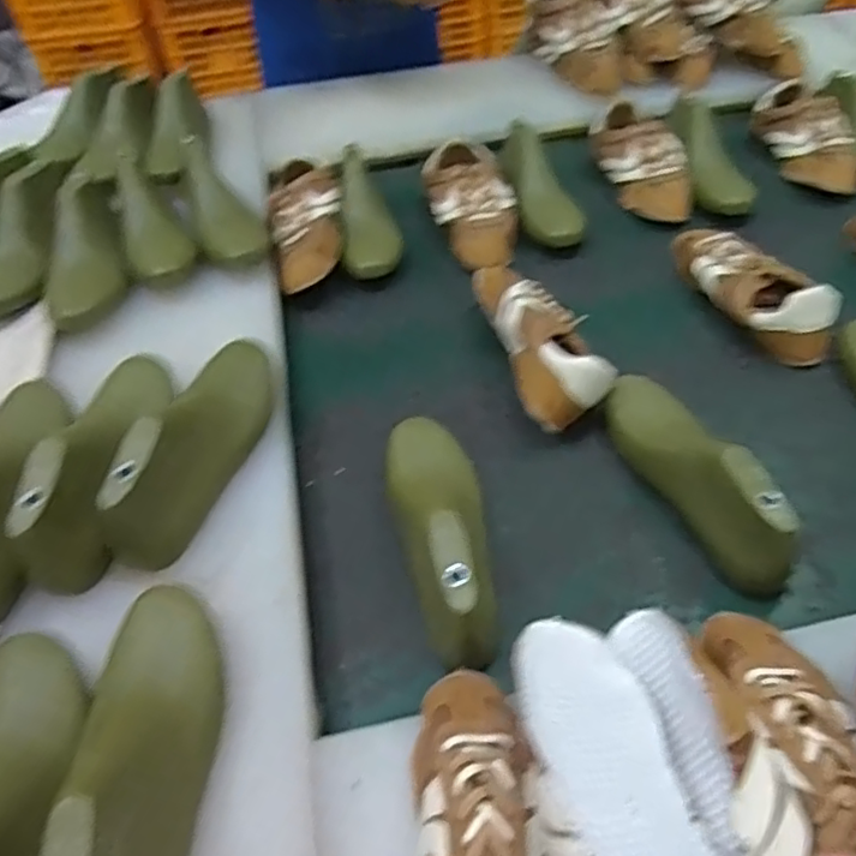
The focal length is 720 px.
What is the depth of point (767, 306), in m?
0.777
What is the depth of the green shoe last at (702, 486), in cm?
62.4
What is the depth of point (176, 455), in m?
0.583
